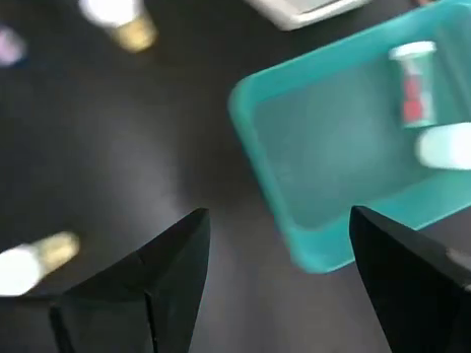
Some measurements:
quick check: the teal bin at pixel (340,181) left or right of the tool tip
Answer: I'd say right.
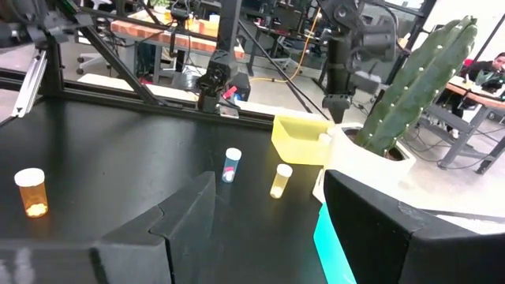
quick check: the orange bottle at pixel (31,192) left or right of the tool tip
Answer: I'd say left.
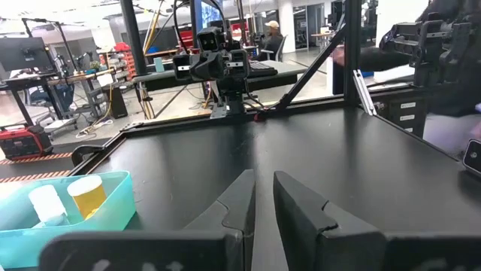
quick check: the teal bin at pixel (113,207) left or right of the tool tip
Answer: I'd say left.
